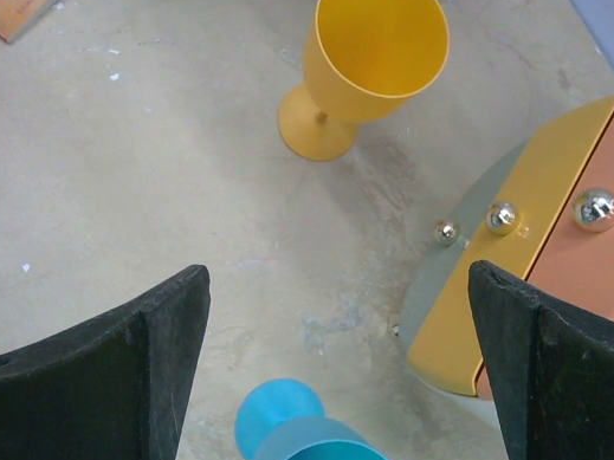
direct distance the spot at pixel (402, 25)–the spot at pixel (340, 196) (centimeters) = 16.6
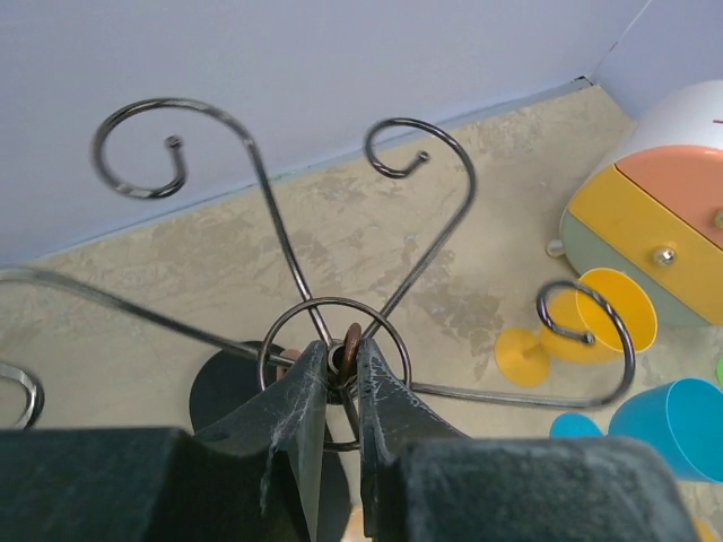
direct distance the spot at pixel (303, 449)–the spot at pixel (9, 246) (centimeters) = 51.6
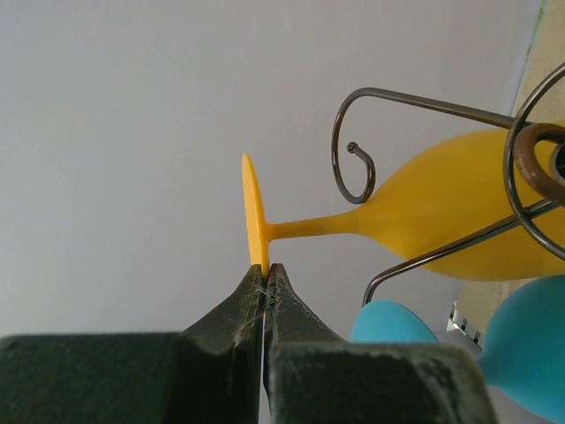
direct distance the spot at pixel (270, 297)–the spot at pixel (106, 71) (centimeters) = 32.5
